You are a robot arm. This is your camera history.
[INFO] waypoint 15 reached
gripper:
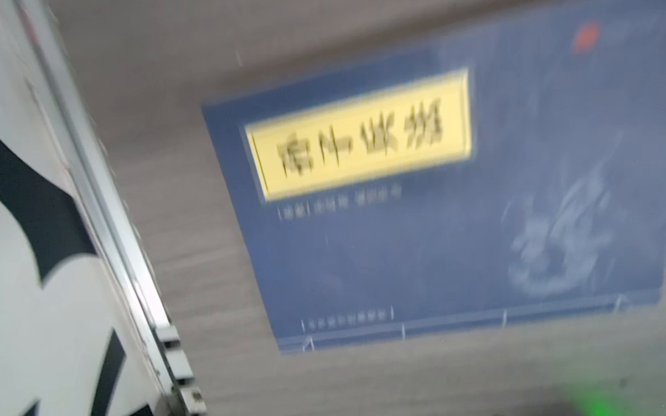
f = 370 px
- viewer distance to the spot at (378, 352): 21 centimetres
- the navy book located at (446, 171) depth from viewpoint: 16 centimetres
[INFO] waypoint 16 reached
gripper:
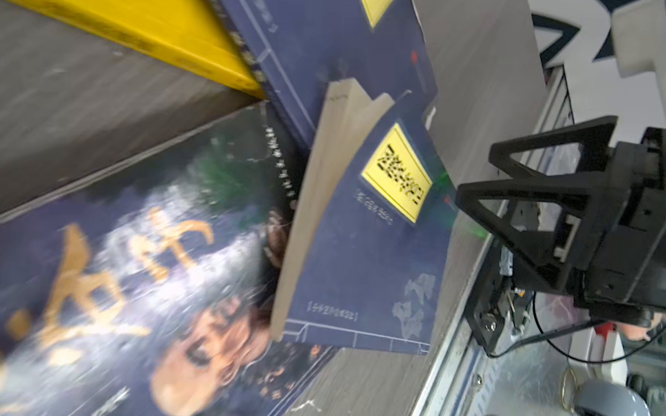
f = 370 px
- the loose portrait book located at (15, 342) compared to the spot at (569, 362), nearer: The loose portrait book located at (15, 342)
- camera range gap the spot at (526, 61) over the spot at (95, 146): 35 centimetres
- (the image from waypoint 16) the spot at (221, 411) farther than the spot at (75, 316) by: 5 centimetres
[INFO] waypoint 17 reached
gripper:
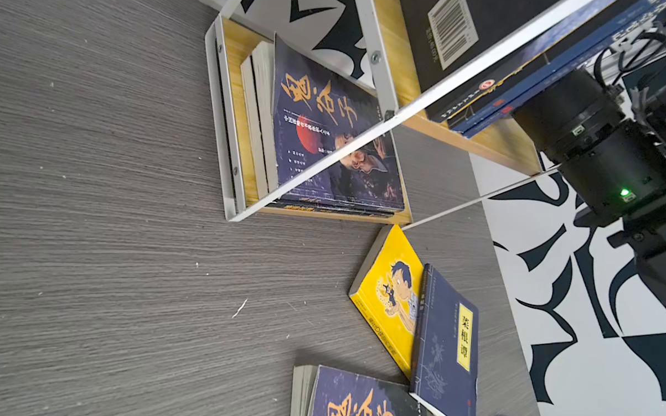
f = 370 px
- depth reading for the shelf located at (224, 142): 38 centimetres
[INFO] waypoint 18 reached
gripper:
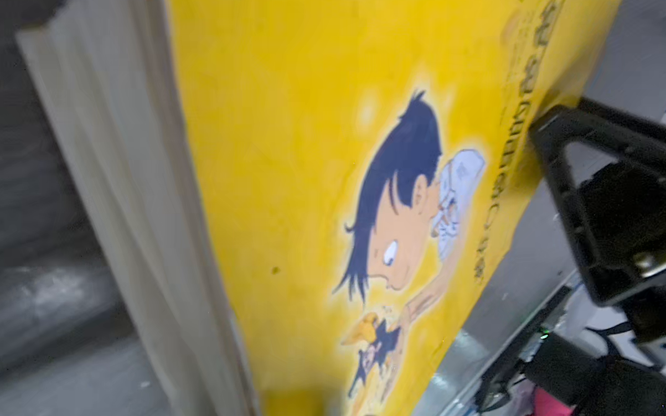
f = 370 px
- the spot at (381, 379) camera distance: 14 centimetres
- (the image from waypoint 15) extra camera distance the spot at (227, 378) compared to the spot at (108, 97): 5 centimetres
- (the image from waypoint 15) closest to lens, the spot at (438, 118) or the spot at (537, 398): The spot at (438, 118)
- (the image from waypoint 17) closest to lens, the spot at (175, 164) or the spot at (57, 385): The spot at (57, 385)
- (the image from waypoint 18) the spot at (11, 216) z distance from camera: 7 centimetres
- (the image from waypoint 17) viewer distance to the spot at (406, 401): 45 centimetres
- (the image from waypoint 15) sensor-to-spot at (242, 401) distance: 22 centimetres
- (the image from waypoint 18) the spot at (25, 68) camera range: 6 centimetres
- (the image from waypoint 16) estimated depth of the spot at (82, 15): 13 centimetres
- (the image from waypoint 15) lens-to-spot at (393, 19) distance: 16 centimetres
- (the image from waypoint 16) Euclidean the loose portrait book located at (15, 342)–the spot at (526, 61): 55 centimetres
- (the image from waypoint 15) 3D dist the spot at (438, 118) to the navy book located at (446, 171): 2 centimetres
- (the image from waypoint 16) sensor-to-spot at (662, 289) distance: 31 centimetres
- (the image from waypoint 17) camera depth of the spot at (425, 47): 26 centimetres
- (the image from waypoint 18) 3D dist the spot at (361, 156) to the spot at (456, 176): 6 centimetres
